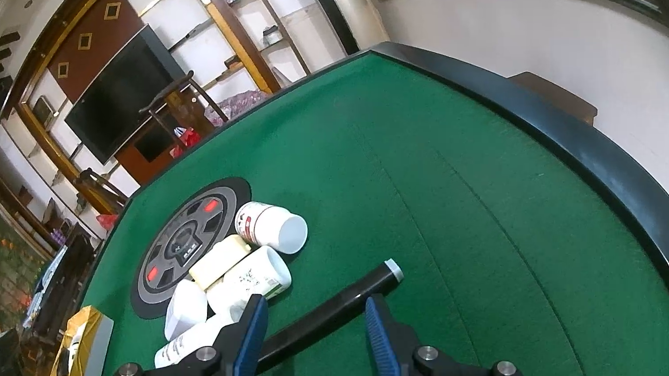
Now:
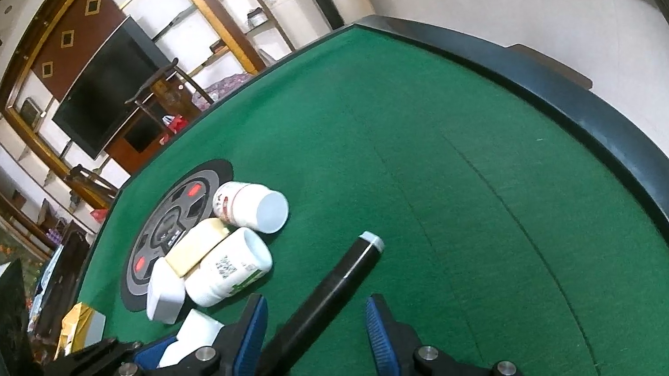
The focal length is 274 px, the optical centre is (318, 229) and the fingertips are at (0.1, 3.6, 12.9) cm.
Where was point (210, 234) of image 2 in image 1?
[234, 250]
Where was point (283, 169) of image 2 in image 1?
[300, 192]
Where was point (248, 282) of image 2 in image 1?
[269, 296]
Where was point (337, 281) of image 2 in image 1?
[349, 297]
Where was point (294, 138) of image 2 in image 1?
[310, 162]
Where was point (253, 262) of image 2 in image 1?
[275, 277]
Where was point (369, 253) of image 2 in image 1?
[387, 280]
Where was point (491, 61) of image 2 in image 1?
[499, 96]
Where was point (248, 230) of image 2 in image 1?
[270, 249]
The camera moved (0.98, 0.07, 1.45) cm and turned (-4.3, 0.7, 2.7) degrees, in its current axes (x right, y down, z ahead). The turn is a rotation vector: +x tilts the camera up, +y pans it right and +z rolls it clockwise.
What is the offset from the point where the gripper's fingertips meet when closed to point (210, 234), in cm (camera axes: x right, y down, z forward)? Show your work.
In image 1: (234, 250)
Lens distortion: too large to triangulate
Depth ≈ 18.0 cm
Right of the camera ≈ -7.5 cm
Down from the camera ≈ 0.4 cm
From the fingertips = (right, down, depth) - fingertips = (-7.5, 0.4, 18.0) - (0.1, 3.6, 12.9) = (-7.6, -3.2, 5.1) cm
Is that point where the fingertips would close? no
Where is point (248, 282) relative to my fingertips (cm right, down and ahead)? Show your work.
In image 1: (269, 296)
Lens distortion: small
Without the rotation = (269, 296) rotated by (4.3, -0.7, -2.7) degrees = (269, 277)
Parallax in x = 269 - 248 = 21 px
Pixels from centre = 269 - 318 = -49 px
Depth = (focal length × move right - pixels from centre × move ahead) / parallax = (274 × 0.98 - (-49) × 1.45) / 21 = (268.52 - (-71.05)) / 21 = 339.57 / 21 = 16.2 cm
Right of the camera ≈ -4.3 cm
Down from the camera ≈ 3.3 cm
From the fingertips = (right, down, depth) - fingertips = (-4.3, 3.3, 16.2) - (0.1, 3.6, 12.9) = (-4.4, -0.3, 3.3) cm
Is that point where the fingertips would close? no
